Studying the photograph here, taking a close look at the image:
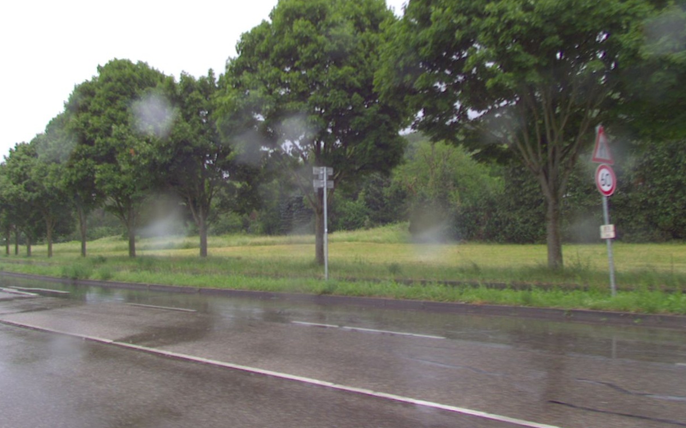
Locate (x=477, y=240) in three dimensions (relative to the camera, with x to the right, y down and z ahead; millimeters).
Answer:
(11597, 2229, 50684)

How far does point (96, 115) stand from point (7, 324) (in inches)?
1075

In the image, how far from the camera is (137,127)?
27758 mm

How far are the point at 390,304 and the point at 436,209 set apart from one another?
4175 cm

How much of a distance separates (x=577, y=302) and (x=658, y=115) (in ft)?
22.6

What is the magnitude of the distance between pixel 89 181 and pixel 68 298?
11.8 meters

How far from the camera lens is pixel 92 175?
33846 mm

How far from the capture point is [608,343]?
10.8 metres

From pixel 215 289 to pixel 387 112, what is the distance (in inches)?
352

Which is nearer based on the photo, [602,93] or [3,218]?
[602,93]

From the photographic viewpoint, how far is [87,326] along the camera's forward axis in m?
10.4

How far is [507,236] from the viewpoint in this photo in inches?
1895

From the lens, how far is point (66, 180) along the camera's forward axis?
3417 cm

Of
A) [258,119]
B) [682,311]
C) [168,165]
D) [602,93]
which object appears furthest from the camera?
[168,165]

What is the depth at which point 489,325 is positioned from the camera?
11.8 metres

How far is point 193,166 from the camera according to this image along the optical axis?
1061 inches

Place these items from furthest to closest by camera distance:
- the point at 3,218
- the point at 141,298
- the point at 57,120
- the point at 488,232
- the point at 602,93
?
1. the point at 3,218
2. the point at 488,232
3. the point at 57,120
4. the point at 141,298
5. the point at 602,93

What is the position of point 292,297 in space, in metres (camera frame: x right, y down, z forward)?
(-1.36, 2.14, 14.96)

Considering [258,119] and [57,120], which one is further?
[57,120]

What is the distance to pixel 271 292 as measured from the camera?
51.3ft

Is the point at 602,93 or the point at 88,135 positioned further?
the point at 88,135

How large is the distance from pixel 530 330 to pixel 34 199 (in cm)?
4664

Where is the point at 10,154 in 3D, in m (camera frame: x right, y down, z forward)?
(-35.36, -6.15, 58.29)
